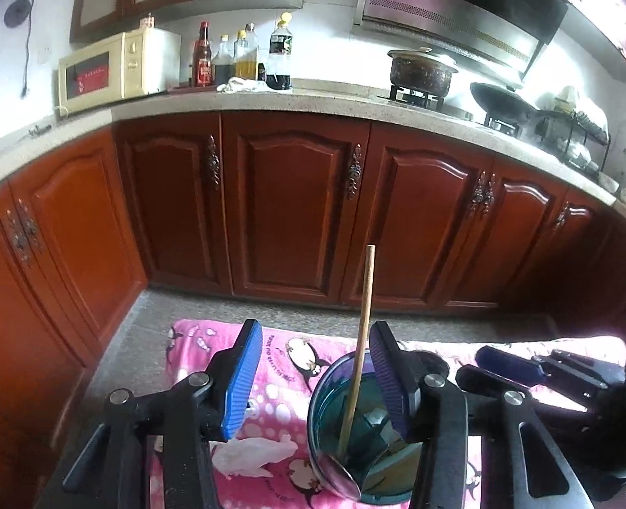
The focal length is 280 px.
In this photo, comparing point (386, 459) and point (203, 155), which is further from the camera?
point (203, 155)

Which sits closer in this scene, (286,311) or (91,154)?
(91,154)

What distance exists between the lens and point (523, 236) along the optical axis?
81.9 centimetres

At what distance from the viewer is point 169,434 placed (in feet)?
0.172

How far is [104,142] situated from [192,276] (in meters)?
0.597

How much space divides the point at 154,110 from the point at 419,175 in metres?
0.798

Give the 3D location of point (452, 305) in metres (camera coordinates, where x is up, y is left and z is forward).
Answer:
(-0.208, -0.582, 1.039)

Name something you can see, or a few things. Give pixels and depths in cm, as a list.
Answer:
- pink cloth (283, 419): 25.7 cm
- wooden-handled spoon (360, 356): 18.9 cm
- teal cup (364, 437): 20.1 cm

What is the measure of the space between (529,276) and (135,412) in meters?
1.315

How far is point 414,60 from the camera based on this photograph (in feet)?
2.243

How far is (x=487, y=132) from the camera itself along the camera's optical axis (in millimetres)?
635

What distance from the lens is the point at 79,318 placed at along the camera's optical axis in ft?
1.987

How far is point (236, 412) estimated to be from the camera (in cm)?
7.8

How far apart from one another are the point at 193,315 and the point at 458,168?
42.76 inches

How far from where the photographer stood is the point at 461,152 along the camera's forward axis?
68.2cm

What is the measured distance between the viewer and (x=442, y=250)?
2.906ft

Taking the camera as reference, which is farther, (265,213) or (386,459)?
(265,213)

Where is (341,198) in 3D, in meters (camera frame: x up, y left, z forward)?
(0.163, -0.083, 0.799)
